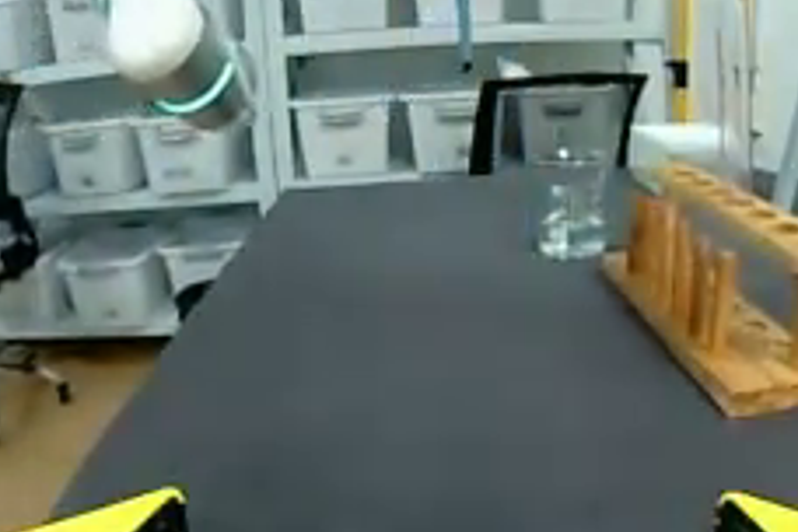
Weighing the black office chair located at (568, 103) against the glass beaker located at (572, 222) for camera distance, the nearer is the glass beaker.
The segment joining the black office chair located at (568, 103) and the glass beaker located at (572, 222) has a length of 110cm.
